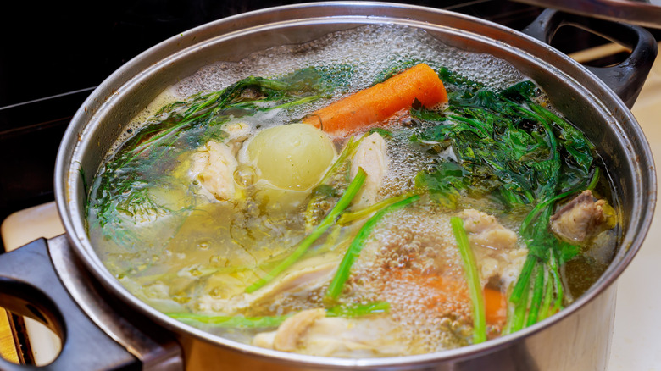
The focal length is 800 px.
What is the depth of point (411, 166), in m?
0.39
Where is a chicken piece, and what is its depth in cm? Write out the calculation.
Location: (334, 336)
Endpoints: (258, 335), (407, 346)
Size in the image = √((407 − 258)² + (346 − 335)²) = 149 px
Physical size ≈ 5.8 cm
Depth = focal length × physical size ÷ size in the image = 800 × 5.8 ÷ 149 = 31.1 cm
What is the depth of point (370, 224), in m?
0.36
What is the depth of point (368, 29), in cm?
44.5
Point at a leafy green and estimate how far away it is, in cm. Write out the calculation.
Location: (509, 170)
Endpoints: (446, 69), (560, 300)
Size in the image = √((560 − 446)² + (300 − 69)²) = 258 px
Physical size ≈ 12.6 cm
Depth = focal length × physical size ÷ size in the image = 800 × 12.6 ÷ 258 = 39.1 cm
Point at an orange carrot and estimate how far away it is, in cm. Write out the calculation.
Location: (380, 101)
Endpoints: (306, 123), (440, 79)
Size in the image = √((440 − 306)² + (123 − 79)²) = 141 px
Physical size ≈ 7.3 cm
Depth = focal length × physical size ÷ size in the image = 800 × 7.3 ÷ 141 = 41.4 cm
